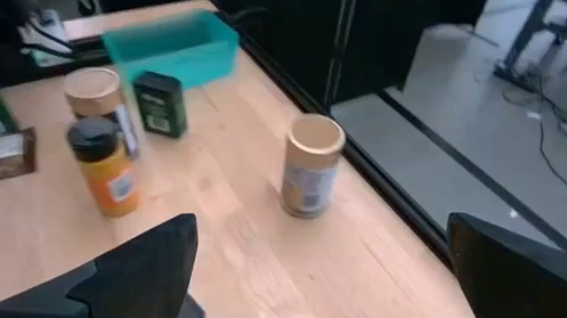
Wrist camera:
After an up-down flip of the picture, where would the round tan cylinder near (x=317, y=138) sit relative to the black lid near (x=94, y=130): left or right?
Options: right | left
right
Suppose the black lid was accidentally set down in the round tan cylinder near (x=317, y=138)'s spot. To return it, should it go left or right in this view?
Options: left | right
left
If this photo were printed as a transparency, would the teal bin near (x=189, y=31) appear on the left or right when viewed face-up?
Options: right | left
left
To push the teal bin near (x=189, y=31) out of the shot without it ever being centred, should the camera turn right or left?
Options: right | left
right
